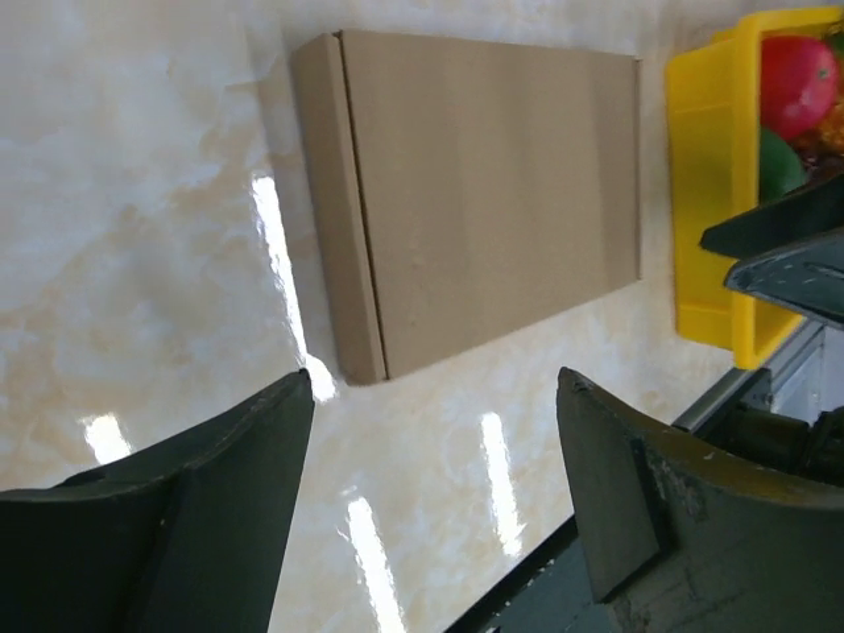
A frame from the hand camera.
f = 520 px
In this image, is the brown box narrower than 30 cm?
Yep.
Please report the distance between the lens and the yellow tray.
~34.0 cm.
